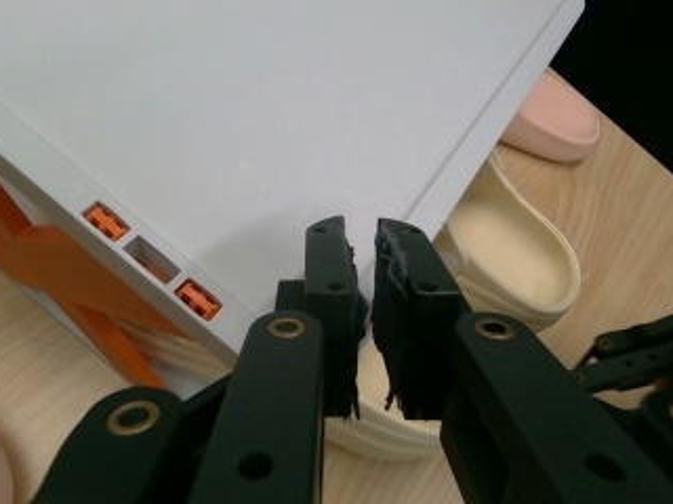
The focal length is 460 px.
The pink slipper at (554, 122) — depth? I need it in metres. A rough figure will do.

0.41 m

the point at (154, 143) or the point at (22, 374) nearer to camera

the point at (154, 143)

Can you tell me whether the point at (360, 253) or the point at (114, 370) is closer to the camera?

the point at (360, 253)

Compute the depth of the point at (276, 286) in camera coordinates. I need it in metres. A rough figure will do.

0.09 m

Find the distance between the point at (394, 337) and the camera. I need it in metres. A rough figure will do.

0.09 m

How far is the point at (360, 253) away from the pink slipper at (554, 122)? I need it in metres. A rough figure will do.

0.38 m

